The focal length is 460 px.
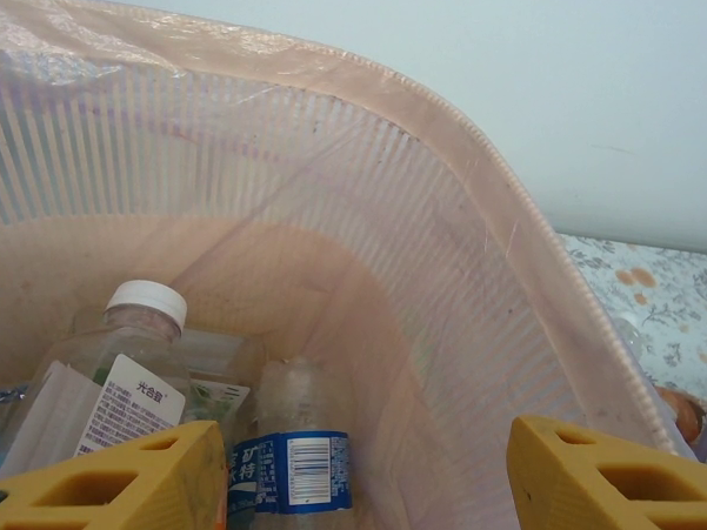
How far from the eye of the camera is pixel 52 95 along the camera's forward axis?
0.182 m

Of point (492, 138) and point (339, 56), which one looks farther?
point (492, 138)

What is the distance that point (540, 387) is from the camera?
0.528ft

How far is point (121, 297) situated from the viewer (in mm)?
233

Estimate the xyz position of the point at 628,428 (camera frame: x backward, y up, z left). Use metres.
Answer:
(-0.129, -0.046, -0.078)

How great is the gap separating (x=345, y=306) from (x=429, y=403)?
88 millimetres

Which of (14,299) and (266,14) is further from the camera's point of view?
(266,14)

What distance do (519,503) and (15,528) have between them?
8.2 centimetres

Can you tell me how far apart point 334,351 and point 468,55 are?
0.397m

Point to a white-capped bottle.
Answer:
(141, 328)

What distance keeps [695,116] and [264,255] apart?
664 millimetres

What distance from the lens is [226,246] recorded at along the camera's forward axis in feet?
0.871

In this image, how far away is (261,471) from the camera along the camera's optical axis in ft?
0.875

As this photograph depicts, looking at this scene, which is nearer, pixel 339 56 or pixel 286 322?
pixel 339 56

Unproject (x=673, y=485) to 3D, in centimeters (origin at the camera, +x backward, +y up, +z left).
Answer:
(-6.6, -3.2, -4.7)

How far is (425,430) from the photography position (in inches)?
8.67

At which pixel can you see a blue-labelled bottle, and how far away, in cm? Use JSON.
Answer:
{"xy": [293, 469], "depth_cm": 26.1}

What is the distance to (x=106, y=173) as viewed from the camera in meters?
0.214

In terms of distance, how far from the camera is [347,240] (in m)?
0.257
